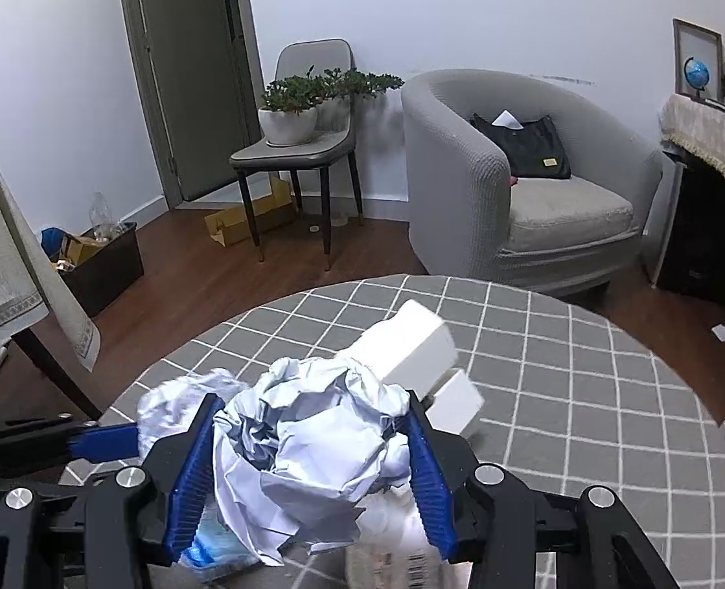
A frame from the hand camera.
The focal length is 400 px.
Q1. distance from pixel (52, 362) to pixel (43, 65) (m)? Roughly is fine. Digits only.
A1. 1.6

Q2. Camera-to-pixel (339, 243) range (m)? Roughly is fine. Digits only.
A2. 1.6

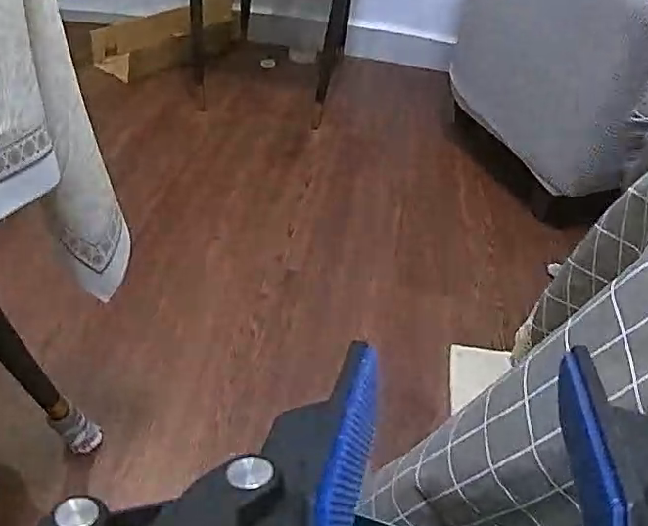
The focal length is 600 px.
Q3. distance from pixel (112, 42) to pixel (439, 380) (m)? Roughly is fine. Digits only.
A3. 1.3

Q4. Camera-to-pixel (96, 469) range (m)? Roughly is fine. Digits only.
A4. 0.7

